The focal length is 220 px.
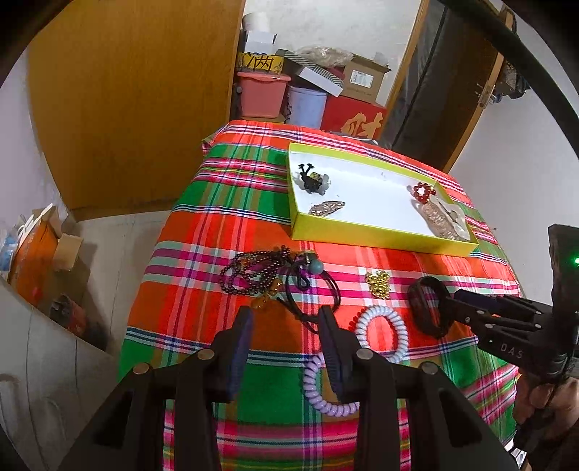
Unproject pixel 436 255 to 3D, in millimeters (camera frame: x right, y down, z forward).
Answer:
(196, 4, 245)

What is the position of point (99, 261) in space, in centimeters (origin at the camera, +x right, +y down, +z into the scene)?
(-73.8, 3.3, 64.3)

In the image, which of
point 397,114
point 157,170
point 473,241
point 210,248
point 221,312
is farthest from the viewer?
point 397,114

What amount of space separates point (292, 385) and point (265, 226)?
0.146 m

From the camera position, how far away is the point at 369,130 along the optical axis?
109.4 centimetres

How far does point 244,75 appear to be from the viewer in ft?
2.157

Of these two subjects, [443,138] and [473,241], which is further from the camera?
[443,138]

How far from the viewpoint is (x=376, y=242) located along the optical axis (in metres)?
0.220

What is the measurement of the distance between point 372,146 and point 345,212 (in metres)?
0.271

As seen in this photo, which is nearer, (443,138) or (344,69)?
(344,69)

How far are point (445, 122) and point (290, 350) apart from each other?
86.92 inches

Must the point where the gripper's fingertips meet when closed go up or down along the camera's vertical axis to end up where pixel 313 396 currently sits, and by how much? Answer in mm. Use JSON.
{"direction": "down", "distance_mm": 61}

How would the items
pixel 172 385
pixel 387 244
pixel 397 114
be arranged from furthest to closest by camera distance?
1. pixel 397 114
2. pixel 387 244
3. pixel 172 385

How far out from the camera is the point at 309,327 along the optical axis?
163mm

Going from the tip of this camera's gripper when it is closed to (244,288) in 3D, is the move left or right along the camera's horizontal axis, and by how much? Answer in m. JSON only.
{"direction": "left", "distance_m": 0.033}

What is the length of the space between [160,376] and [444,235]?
1.116ft

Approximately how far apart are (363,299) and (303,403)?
102 millimetres

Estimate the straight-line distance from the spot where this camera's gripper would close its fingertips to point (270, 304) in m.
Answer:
0.041

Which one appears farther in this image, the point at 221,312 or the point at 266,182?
the point at 266,182

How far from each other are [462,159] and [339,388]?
7.416 feet

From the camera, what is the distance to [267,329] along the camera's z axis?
157mm

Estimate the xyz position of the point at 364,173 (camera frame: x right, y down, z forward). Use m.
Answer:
(0.120, -0.123, 0.313)

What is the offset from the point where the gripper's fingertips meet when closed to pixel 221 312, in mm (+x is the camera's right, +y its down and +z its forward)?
(-49, 10, 27)

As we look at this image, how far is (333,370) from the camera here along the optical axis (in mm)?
78

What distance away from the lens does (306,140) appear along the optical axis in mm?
366

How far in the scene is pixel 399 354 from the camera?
15.3 cm

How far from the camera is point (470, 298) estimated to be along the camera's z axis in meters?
0.168
